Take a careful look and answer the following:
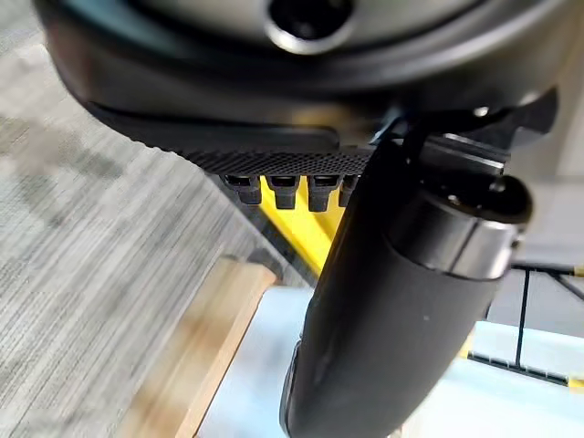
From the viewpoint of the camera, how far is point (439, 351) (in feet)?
0.24

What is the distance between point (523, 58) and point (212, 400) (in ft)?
2.40

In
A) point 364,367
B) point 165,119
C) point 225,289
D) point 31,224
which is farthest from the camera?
point 225,289

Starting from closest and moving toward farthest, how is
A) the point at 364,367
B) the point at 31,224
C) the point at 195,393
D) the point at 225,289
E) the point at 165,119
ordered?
the point at 165,119, the point at 364,367, the point at 31,224, the point at 195,393, the point at 225,289

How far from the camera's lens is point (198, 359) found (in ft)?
2.09

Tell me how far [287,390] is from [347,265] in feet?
0.23

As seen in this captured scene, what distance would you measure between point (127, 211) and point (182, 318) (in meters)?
0.30

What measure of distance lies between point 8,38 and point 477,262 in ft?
2.42

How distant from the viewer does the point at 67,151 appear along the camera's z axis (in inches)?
20.90

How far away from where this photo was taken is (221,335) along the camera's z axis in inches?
25.55

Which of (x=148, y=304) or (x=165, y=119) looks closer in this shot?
(x=165, y=119)

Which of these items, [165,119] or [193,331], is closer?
[165,119]

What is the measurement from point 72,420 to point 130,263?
0.33 metres

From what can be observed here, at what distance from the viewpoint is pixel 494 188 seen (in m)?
0.06

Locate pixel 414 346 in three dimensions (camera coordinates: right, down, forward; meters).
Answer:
(0.030, 0.030, 0.073)

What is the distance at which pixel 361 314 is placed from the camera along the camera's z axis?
74mm

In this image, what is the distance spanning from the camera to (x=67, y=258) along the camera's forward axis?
54.1 cm

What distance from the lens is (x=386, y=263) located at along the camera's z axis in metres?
0.07

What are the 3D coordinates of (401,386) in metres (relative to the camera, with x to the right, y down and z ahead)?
(0.030, 0.046, 0.082)

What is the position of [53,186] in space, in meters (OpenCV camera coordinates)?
(-0.463, -0.087, 0.518)

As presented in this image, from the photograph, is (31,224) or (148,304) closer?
(31,224)

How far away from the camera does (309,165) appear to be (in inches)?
3.75

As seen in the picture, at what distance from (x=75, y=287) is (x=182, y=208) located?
27.2 cm
